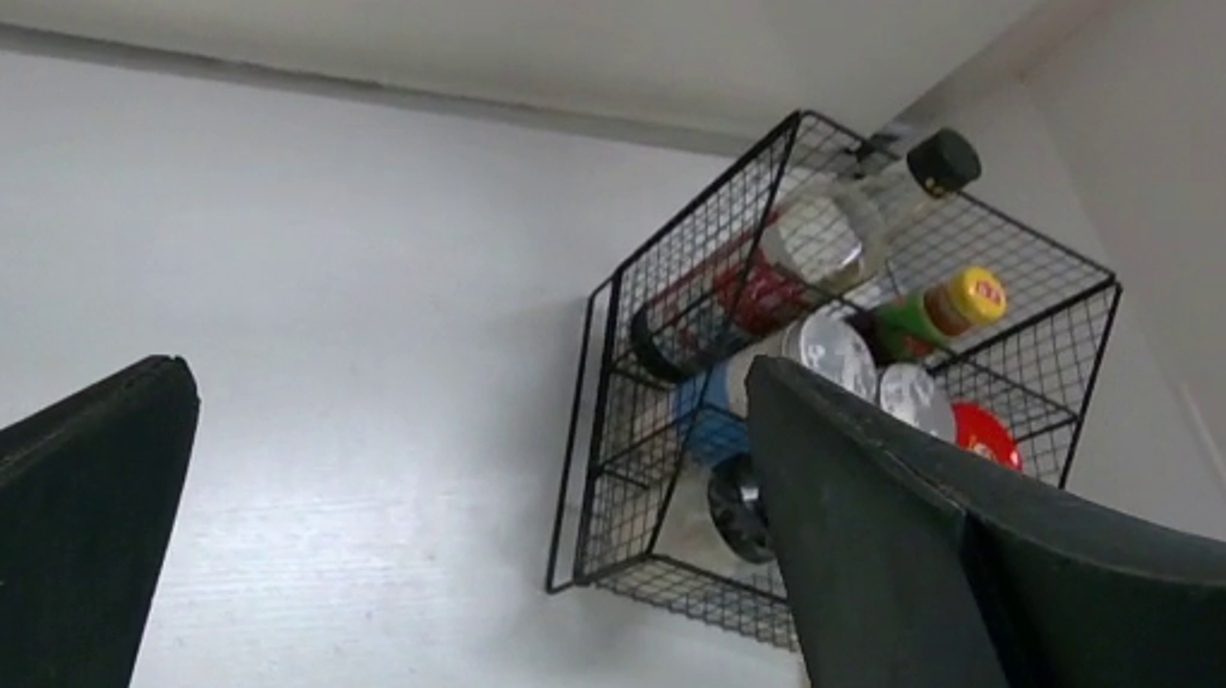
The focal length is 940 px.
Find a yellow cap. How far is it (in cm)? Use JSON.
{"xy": [975, 293], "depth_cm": 52.2}
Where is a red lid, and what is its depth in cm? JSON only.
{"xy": [982, 432], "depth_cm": 54.6}
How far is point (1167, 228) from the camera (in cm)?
74.9
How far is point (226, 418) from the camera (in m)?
0.53
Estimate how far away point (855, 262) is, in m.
0.51
